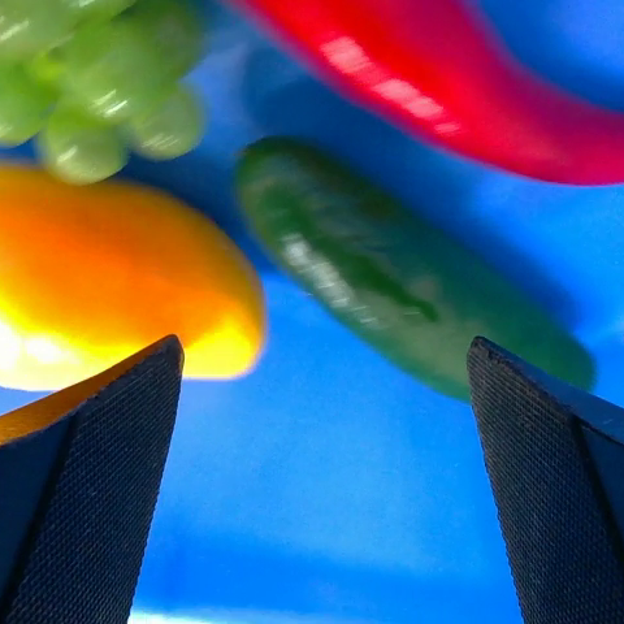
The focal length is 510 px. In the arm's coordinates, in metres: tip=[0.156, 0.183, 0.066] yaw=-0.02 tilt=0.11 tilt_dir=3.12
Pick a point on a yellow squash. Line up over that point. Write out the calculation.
Yellow squash: at (39, 278)
Going straight down, the gripper lands at: (323, 317)
Offset right in the image ≈ -0.072 m
Offset up in the image ≈ 0.028 m
Image right, in the arm's axes = (cos(yaw), sin(yaw)) = (cos(-0.02), sin(-0.02)) = (1.000, -0.020)
Image up, in the arm's axes = (-sin(yaw), cos(yaw)) = (0.020, 1.000)
Move = offset right * image right + offset up * image up = -0.072 * (1.000, -0.020) + 0.028 * (0.020, 1.000) = (-0.071, 0.029) m
Goal = tip + move = (0.156, 0.183) + (-0.071, 0.029) = (0.085, 0.212) m
Length of the move = sqrt((-0.071)^2 + 0.029^2) = 0.077 m
Lined up to begin with (within 0.02 m)? 0.077 >= 0.02, so no
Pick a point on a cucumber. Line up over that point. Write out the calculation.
Cucumber: at (406, 286)
Going straight down, the gripper lands at: (323, 317)
Offset right in the image ≈ 0.024 m
Offset up in the image ≈ 0.012 m
Image right, in the arm's axes = (cos(yaw), sin(yaw)) = (cos(-0.02), sin(-0.02)) = (1.000, -0.020)
Image up, in the arm's axes = (-sin(yaw), cos(yaw)) = (0.020, 1.000)
Move = offset right * image right + offset up * image up = 0.024 * (1.000, -0.020) + 0.012 * (0.020, 1.000) = (0.024, 0.012) m
Goal = tip + move = (0.156, 0.183) + (0.024, 0.012) = (0.180, 0.195) m
Length of the move = sqrt(0.024^2 + 0.012^2) = 0.027 m
Lined up to begin with (within 0.02 m)? 0.027 >= 0.02, so no
